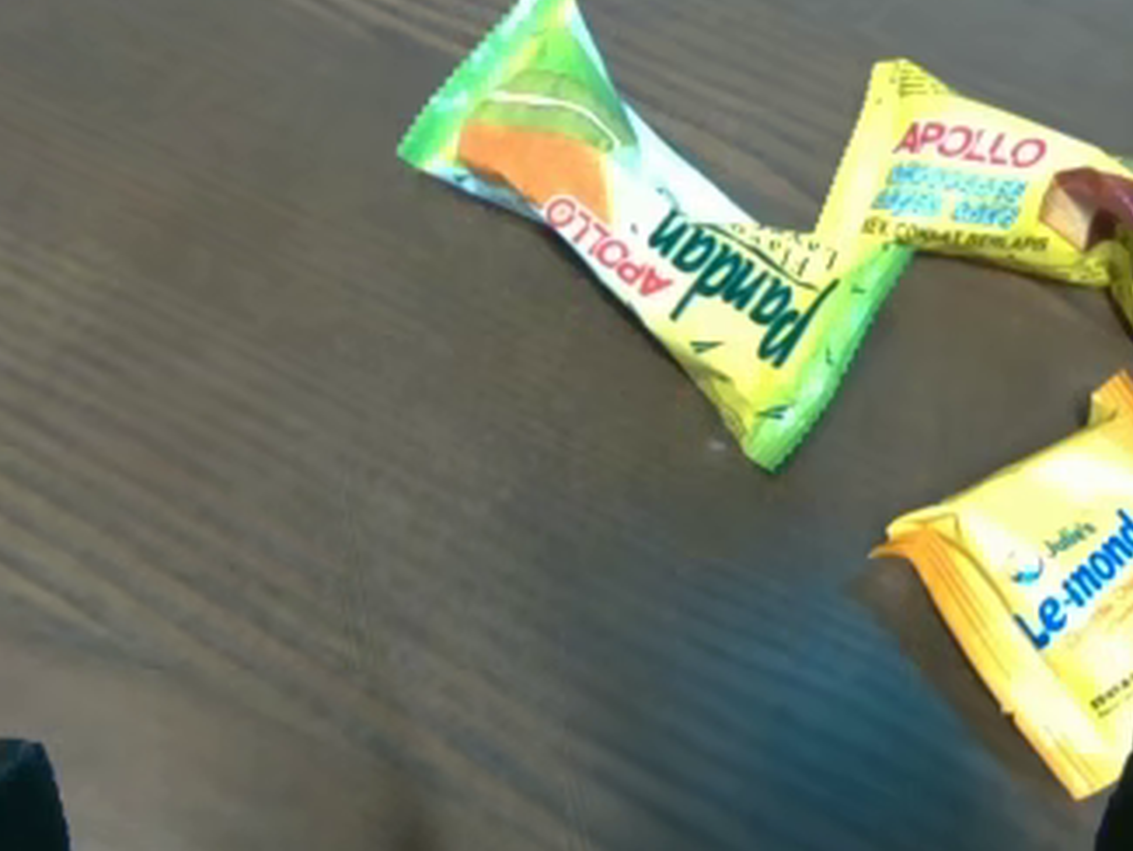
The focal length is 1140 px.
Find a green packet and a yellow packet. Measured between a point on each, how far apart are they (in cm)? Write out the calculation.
Green packet: pixel (754, 298), depth ≈ 24.0 cm
Yellow packet: pixel (1096, 563), depth ≈ 21.9 cm
Offset in the image plane ≈ 8.3 cm
Depth offset = 24.0 - 21.9 = 2.1 cm
Distance = √(offset in the image plane² + depth offset²) = √(8.3² + 2.1²) = 8.6 cm
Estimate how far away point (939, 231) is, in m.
0.286
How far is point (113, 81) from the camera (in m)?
0.291
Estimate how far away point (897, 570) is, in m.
0.241
